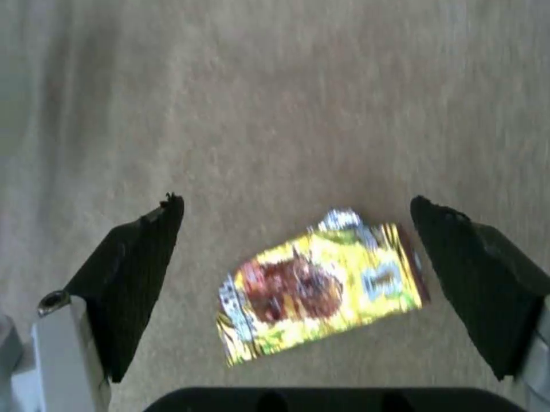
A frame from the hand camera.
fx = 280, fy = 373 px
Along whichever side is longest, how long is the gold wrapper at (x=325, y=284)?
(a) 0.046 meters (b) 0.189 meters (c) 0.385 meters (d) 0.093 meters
b
